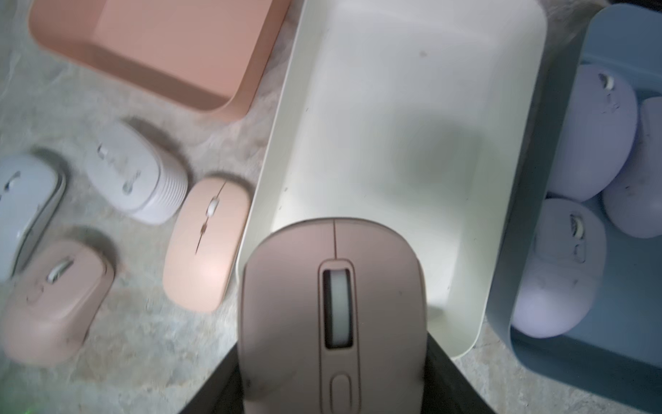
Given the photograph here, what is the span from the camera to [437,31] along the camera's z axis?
0.739 ft

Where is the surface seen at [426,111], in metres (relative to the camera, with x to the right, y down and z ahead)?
(0.088, -0.083, 0.224)

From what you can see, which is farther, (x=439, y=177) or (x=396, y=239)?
(x=439, y=177)

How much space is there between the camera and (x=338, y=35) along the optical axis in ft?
0.75

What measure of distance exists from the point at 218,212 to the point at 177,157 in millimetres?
75

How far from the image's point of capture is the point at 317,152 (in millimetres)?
226

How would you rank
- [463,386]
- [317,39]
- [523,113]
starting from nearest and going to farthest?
1. [463,386]
2. [523,113]
3. [317,39]

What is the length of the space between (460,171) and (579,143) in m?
0.08

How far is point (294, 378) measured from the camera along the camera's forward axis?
68 mm

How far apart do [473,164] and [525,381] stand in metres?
0.18

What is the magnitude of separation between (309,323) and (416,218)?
176mm

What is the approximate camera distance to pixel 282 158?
21.1cm

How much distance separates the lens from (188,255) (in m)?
0.20

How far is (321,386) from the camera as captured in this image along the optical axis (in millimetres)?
68

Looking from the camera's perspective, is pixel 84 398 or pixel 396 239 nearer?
pixel 396 239

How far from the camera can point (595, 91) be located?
19.0 cm

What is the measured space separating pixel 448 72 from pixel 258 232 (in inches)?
8.64

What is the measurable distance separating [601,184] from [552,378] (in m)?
0.15

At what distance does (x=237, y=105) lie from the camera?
0.20m

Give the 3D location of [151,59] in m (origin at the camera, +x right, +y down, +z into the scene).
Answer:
(-0.174, -0.133, 0.232)

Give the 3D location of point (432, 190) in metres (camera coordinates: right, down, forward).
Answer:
(0.093, -0.014, 0.222)

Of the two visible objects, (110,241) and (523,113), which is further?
(110,241)

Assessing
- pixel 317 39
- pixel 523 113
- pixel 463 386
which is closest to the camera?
pixel 463 386
